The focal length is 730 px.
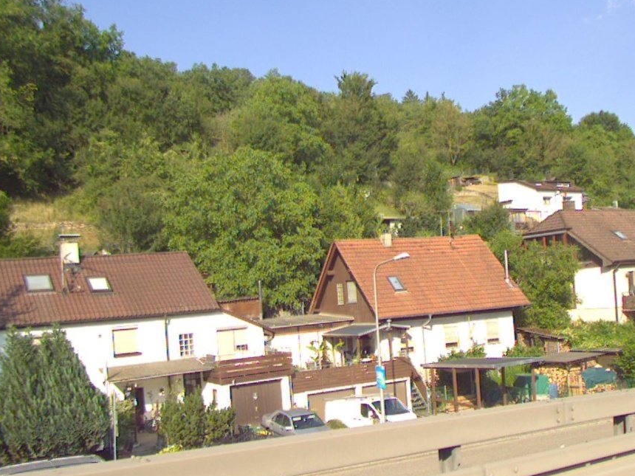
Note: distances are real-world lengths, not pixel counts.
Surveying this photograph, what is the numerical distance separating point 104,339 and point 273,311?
50.4ft

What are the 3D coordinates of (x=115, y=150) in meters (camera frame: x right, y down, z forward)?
(-16.29, -6.73, 59.77)

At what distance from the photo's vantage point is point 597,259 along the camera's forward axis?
47769 mm

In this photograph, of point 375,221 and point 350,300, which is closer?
point 350,300

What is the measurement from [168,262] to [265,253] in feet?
29.9

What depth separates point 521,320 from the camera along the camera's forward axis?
48093mm

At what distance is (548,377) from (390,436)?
34.5 feet

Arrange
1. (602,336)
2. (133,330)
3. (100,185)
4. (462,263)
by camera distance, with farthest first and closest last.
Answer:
(100,185) > (462,263) > (602,336) > (133,330)

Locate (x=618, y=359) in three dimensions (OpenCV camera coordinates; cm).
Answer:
(1603, 622, 3884)

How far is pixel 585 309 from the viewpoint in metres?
48.6

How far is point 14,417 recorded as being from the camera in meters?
22.2

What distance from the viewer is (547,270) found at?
4482 cm

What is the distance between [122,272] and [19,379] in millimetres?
12808

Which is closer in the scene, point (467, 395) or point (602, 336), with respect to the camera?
point (467, 395)

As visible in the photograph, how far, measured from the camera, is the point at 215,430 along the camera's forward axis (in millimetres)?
26597

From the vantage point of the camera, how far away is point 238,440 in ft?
85.2

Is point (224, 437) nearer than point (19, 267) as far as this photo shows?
Yes

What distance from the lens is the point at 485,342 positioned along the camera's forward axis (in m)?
42.4

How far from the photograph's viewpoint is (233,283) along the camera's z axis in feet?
145

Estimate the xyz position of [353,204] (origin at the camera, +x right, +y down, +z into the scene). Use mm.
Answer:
(2508, -2181, 51635)

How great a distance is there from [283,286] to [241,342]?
10565mm

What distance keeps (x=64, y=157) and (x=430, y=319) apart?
41604 millimetres

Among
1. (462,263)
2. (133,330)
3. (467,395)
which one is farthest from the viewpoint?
(462,263)
